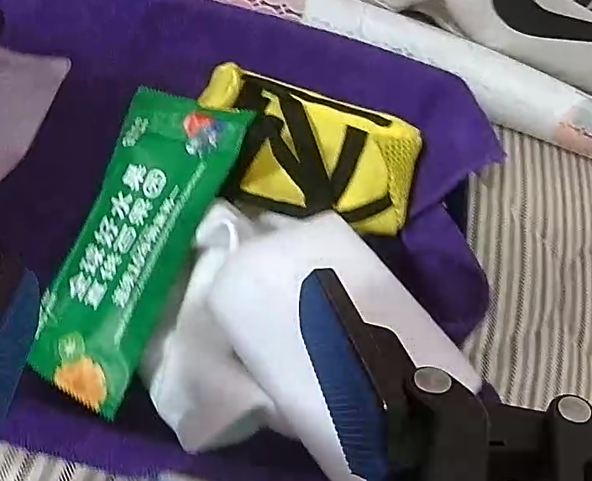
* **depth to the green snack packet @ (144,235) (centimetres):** 18
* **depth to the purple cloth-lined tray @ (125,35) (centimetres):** 24
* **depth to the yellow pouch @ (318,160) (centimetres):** 22
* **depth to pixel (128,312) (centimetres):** 17
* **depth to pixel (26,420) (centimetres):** 15
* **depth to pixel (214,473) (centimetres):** 14
